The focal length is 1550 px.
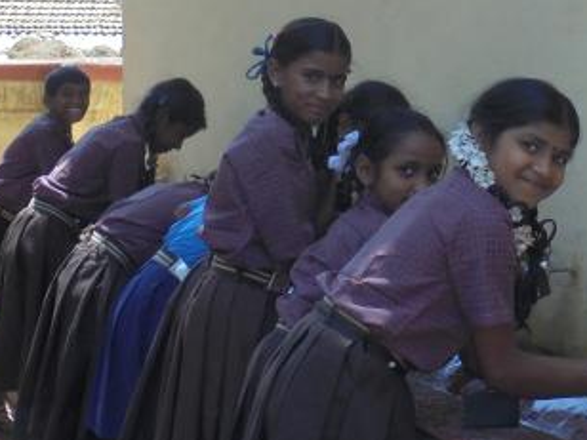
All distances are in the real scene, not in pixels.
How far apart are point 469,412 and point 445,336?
0.40 metres

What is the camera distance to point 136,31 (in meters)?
8.15

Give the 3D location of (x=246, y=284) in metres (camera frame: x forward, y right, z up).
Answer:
(4.20, -0.12, -0.17)

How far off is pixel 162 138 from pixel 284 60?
5.69 ft

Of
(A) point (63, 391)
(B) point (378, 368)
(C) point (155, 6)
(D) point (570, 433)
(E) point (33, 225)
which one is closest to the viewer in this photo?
(B) point (378, 368)

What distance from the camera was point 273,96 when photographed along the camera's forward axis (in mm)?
4196

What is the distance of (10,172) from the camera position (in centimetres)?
696

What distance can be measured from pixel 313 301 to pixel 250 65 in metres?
3.12

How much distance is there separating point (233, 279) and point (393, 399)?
1.05 m

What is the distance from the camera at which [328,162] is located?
4136 mm

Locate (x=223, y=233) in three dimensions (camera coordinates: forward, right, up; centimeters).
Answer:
(415, -18, -3)

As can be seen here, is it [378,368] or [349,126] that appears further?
[349,126]

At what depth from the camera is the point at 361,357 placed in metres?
3.22

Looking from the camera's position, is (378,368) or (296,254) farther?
(296,254)

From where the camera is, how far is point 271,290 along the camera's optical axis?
419 cm

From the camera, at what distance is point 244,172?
159 inches

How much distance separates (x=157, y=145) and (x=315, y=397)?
278 centimetres

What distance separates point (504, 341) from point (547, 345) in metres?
1.37

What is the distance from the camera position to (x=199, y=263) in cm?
448

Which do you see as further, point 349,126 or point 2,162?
point 2,162

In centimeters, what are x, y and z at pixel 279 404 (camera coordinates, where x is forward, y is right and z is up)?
(328, -3, -39)

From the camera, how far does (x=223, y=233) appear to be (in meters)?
4.15

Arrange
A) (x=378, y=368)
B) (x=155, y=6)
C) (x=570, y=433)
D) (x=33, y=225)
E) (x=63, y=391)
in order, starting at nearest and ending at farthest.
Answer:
(x=378, y=368), (x=570, y=433), (x=63, y=391), (x=33, y=225), (x=155, y=6)
